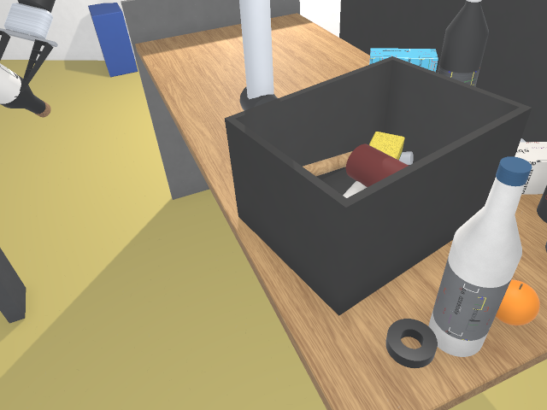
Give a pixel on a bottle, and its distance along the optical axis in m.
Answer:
(480,265), 0.504 m

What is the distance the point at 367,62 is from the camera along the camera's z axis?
143.5 cm

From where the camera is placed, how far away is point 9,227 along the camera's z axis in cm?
209.7

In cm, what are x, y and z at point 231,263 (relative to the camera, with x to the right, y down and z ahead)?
(-17.7, 24.5, 183.7)

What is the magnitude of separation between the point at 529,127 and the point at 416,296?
2.711 ft

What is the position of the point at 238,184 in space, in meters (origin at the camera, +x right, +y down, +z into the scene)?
(-0.063, -0.038, 0.804)

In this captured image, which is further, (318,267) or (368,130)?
(368,130)

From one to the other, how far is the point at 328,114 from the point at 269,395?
95.1 cm

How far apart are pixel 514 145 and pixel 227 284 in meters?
1.240

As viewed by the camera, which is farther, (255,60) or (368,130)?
(368,130)

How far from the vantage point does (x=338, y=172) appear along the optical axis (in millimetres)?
970

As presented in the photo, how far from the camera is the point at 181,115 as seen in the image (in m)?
1.222

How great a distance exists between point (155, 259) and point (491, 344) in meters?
1.494

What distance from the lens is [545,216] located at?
31.95 inches

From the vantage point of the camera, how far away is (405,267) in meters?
0.735

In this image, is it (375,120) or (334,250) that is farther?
(375,120)

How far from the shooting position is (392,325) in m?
0.641

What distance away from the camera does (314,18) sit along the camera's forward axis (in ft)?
10.641
